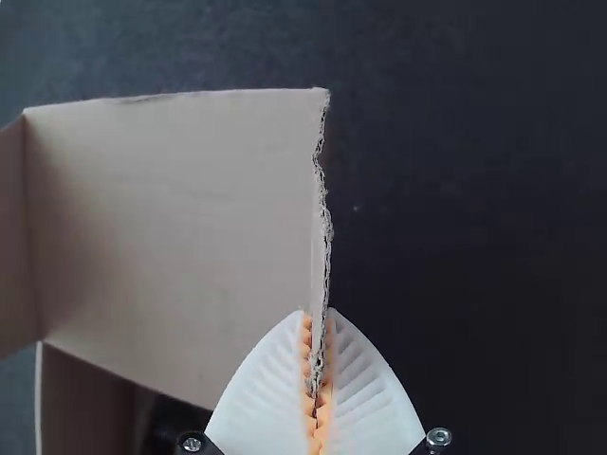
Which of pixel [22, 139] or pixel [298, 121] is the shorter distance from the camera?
pixel [298, 121]
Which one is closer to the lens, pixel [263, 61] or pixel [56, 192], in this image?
pixel [56, 192]
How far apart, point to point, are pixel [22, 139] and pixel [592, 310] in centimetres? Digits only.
30.1
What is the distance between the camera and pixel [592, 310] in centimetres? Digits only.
23.2
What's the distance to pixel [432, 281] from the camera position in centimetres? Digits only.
26.8
